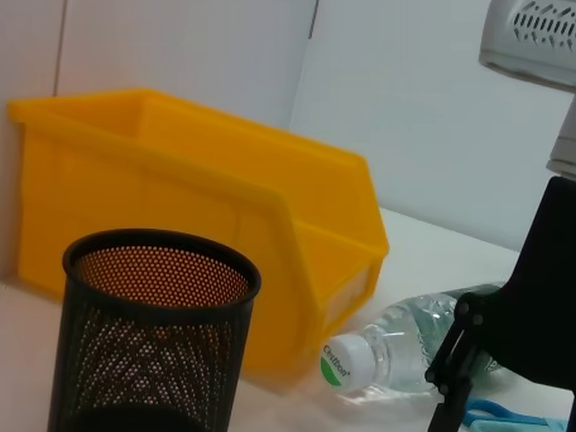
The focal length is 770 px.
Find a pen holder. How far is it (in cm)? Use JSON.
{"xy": [163, 407], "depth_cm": 32.1}
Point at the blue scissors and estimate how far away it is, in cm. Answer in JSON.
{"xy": [503, 431], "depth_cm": 45.9}
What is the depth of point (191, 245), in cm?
37.1
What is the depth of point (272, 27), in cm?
77.1
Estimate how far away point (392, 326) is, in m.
0.45
